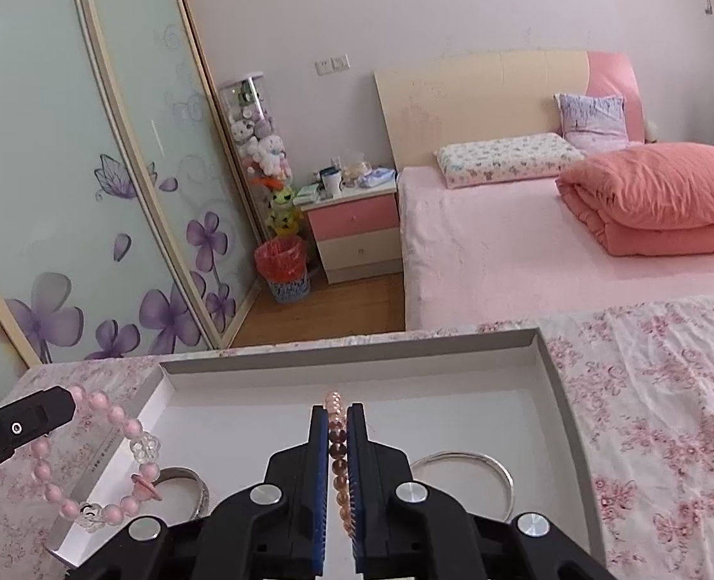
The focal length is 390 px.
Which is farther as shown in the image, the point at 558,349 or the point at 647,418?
the point at 558,349

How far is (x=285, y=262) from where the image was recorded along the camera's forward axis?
190.8 centimetres

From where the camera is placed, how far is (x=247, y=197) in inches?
87.77

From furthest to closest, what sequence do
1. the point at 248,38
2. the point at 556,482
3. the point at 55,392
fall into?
the point at 248,38 → the point at 556,482 → the point at 55,392

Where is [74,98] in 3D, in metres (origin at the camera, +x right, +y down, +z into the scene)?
(-0.963, -0.697, 0.982)

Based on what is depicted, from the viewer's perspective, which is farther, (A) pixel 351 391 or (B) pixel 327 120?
(B) pixel 327 120

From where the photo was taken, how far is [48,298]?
868 mm

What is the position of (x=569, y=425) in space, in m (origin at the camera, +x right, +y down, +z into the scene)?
(0.121, 0.074, 0.188)

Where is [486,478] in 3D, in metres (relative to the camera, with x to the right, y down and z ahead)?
(0.076, 0.107, 0.200)

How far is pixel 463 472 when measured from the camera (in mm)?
207

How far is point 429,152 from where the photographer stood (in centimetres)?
195.0

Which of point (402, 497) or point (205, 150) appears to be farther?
point (205, 150)

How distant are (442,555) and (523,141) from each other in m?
1.992

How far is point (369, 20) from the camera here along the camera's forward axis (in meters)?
1.696

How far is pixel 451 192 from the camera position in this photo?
1.576 m

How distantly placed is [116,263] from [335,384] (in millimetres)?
1210

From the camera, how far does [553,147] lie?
1553 millimetres

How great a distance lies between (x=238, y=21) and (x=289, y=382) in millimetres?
2194

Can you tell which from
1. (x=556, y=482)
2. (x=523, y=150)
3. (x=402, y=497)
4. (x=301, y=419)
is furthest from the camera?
(x=523, y=150)

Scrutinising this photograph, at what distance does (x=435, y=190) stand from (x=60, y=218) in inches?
56.55

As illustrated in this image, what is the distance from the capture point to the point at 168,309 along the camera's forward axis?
143.6 centimetres

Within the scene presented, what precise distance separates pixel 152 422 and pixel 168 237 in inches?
51.99

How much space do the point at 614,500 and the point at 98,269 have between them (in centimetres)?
137.4
